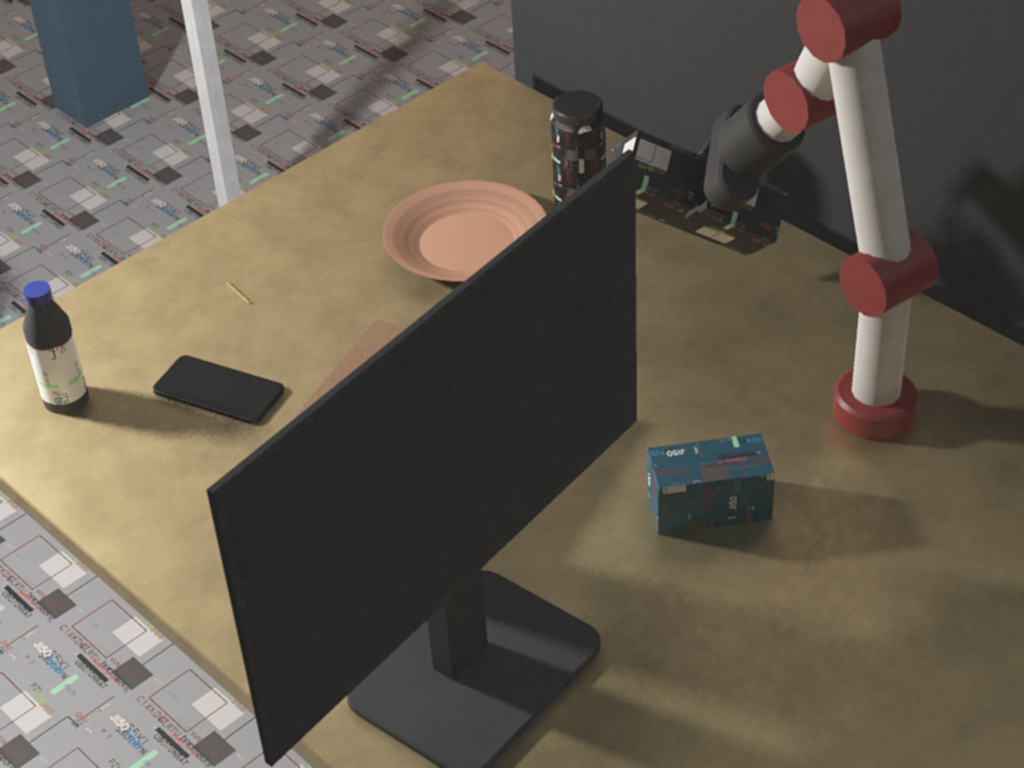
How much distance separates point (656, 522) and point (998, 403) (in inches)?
16.89

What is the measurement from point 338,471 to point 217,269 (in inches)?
35.51

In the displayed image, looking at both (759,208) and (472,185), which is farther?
(472,185)

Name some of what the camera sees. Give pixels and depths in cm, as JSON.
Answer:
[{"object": "box", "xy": [710, 483], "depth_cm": 197.7}]

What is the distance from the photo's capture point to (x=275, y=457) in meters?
1.47

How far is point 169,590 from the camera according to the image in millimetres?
1991

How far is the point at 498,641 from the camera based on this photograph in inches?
75.00

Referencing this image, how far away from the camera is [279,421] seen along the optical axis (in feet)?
7.14

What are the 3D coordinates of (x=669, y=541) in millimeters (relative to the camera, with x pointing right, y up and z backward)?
(165, -165, -2009)

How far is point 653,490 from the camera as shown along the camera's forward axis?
200.9 cm

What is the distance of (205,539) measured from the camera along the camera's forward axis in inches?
80.47

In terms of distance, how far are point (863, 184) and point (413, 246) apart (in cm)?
66.4

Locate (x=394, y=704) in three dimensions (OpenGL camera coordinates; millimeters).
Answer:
(-113, -309, -1852)

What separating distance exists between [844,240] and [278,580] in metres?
1.16

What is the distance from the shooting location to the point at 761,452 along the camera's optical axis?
2.00 m

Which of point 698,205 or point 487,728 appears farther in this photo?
point 698,205

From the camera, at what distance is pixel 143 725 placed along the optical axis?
3.00 meters

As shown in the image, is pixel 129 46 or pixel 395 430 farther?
pixel 129 46
